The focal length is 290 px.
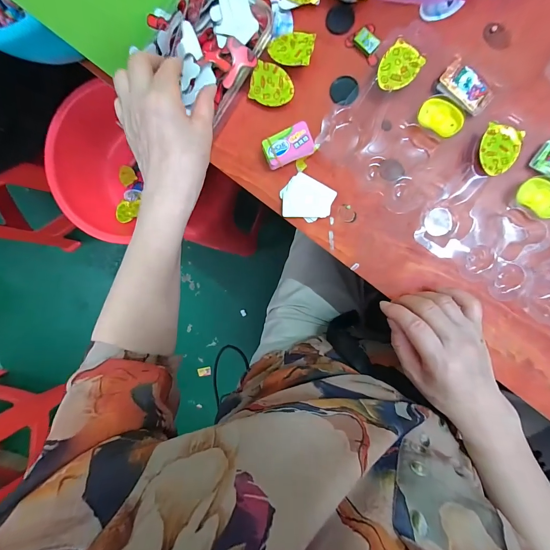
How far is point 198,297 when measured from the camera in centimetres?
109.2

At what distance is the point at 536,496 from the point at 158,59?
1.819 feet

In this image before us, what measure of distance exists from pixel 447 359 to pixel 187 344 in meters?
1.005

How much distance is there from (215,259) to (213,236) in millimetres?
354

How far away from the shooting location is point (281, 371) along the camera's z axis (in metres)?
0.345

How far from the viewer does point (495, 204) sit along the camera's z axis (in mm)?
318

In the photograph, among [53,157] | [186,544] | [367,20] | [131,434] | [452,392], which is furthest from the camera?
[53,157]

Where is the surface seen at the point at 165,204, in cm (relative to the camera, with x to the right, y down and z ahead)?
(-10.2, -6.5, 26.9)

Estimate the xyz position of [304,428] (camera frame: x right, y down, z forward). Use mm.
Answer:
(23, 119, 221)

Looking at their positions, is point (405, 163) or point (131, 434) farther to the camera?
point (405, 163)

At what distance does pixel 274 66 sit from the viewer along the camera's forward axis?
320 mm

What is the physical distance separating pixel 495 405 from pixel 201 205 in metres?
0.650

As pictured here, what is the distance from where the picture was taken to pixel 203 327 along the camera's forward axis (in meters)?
1.114

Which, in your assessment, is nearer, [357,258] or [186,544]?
[186,544]

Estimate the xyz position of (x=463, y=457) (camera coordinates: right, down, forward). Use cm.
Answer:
(19.0, 18.3, 28.2)

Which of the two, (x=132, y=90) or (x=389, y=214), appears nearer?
(x=132, y=90)

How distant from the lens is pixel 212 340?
1.113 metres

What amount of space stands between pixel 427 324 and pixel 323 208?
16.8cm

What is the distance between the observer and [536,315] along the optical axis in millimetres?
299

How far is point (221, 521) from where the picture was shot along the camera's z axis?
0.161 meters

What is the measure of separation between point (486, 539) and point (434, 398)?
0.103 m

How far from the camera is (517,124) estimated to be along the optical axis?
0.292 meters

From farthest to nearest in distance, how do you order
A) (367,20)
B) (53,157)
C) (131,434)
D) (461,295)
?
1. (53,157)
2. (367,20)
3. (461,295)
4. (131,434)
